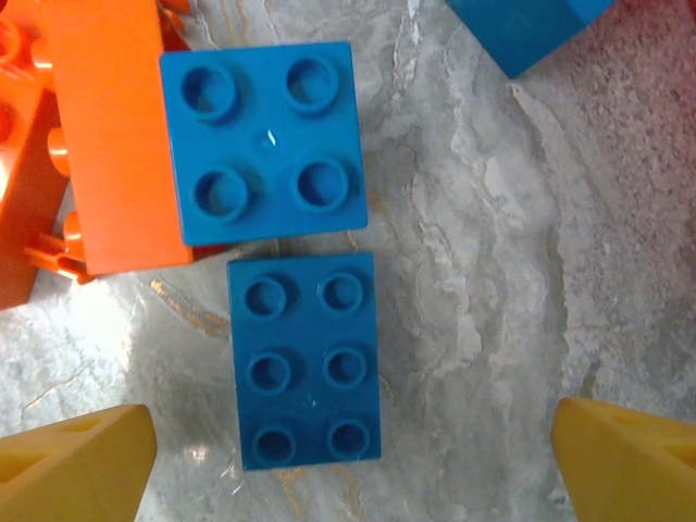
Swiping the orange brick @ (109, 131) toward the gripper: right or left, from the camera's view?
right

If the blue six-stud brick @ (305, 361) slid into the orange brick @ (109, 131), which way would the orange brick @ (109, 131) get knocked from the camera's view, left or right?
left

If a printer prints this photo starting from its bottom edge, which of the blue six-stud brick @ (305, 361) or the orange brick @ (109, 131) gets printed first?
the blue six-stud brick

